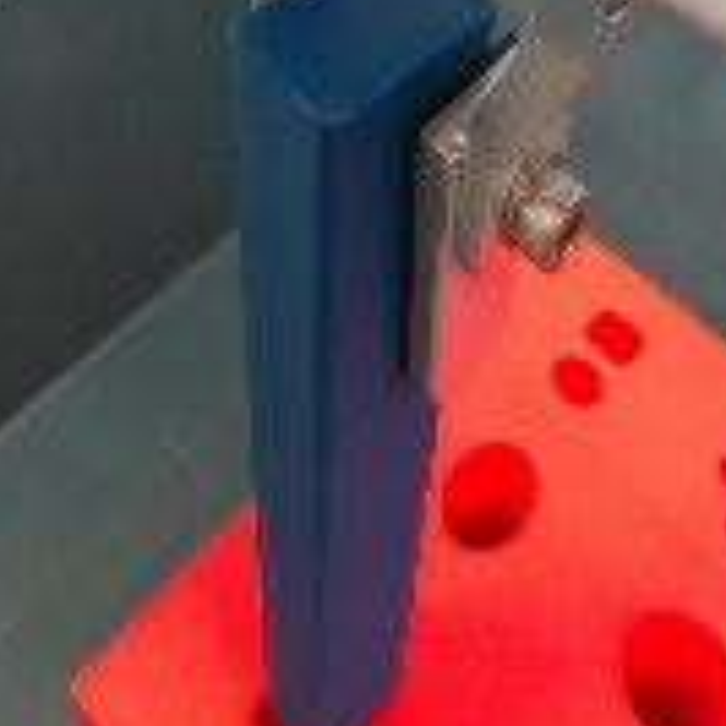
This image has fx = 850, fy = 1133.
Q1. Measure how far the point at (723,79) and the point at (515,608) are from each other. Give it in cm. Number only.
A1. 22.3

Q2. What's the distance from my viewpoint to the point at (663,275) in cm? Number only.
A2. 38.0

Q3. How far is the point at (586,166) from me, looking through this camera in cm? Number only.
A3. 39.6

